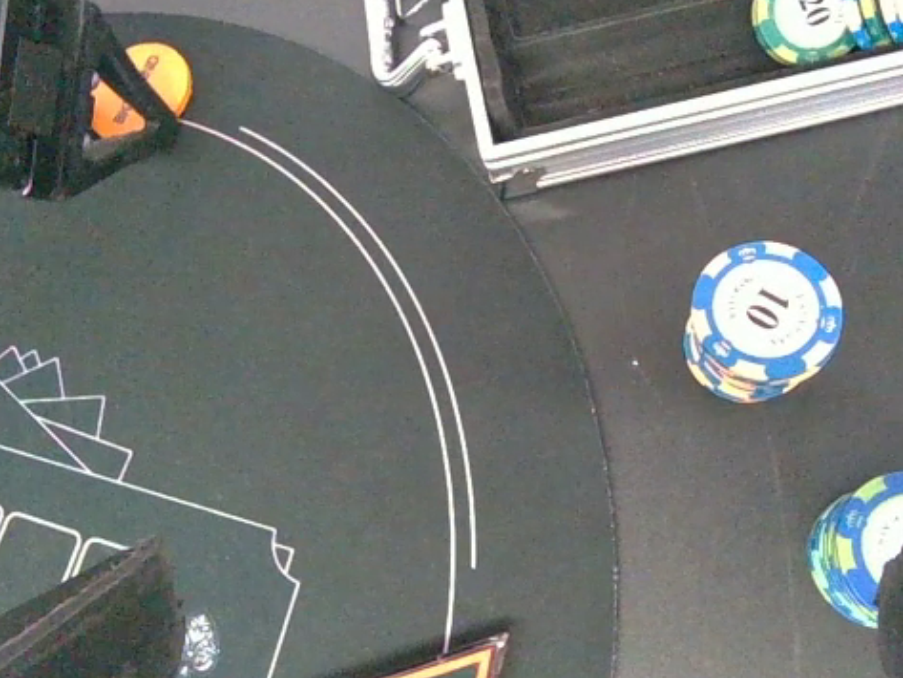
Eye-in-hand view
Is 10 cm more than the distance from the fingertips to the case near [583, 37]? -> No
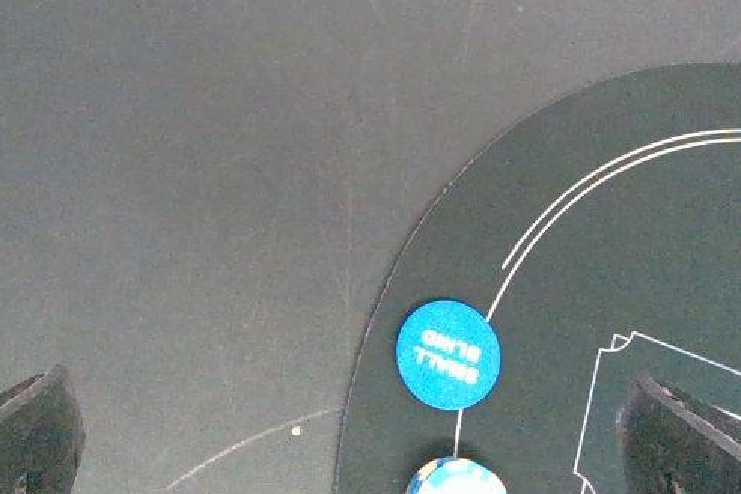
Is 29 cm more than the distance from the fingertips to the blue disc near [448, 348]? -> Yes
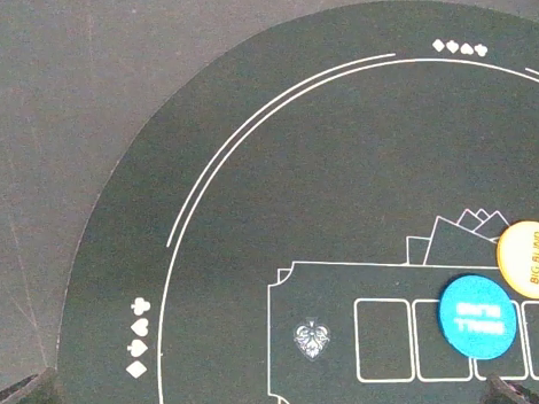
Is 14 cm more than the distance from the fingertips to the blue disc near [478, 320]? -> No
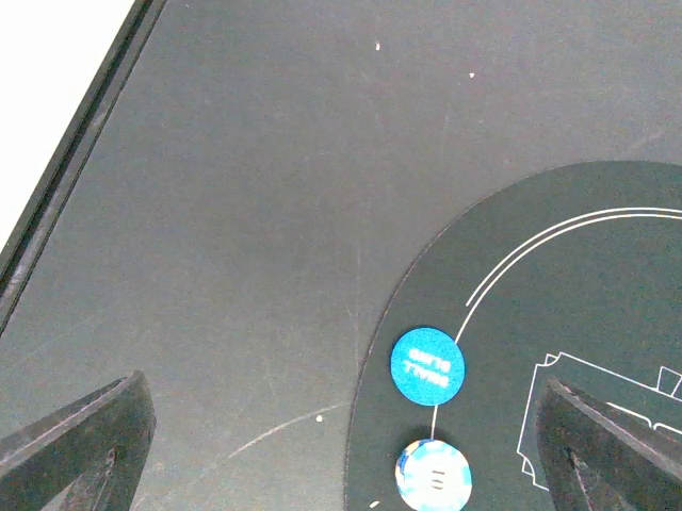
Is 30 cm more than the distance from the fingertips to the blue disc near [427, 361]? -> Yes
